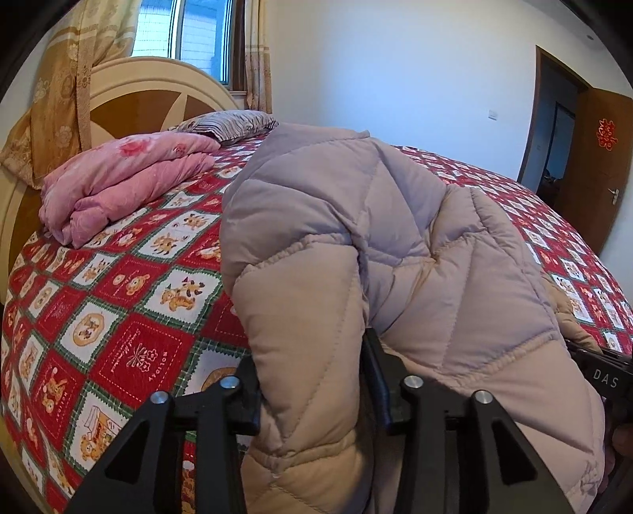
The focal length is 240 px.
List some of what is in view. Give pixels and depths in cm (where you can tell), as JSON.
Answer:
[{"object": "rounded headboard", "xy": [131, 99]}, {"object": "striped pillow", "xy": [230, 125], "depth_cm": 94.0}, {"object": "brown door", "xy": [594, 166]}, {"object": "folded pink blanket", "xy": [119, 178], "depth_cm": 38.4}]

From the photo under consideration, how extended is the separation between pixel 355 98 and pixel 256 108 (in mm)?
850

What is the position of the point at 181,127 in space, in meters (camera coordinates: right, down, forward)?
(-0.690, -0.731, 0.919)

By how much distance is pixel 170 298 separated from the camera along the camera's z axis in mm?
238

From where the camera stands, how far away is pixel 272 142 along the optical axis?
0.122 m

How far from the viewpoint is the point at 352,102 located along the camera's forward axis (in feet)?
5.653

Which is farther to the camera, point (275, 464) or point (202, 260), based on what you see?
point (202, 260)

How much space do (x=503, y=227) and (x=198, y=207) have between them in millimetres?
487

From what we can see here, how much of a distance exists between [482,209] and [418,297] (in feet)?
0.288

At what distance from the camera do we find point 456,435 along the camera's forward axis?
60 millimetres

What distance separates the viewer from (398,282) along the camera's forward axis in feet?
0.419

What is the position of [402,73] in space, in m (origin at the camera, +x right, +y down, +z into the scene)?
(0.711, -1.688, 1.455)

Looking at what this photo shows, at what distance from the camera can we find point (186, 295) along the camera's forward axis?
24.3cm

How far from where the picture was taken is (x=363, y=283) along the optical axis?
0.377ft

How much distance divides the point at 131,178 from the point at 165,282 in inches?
14.58

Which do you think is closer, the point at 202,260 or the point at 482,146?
the point at 202,260

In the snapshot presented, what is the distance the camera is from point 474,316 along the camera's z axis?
11.5 cm

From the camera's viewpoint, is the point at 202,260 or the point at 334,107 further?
the point at 334,107
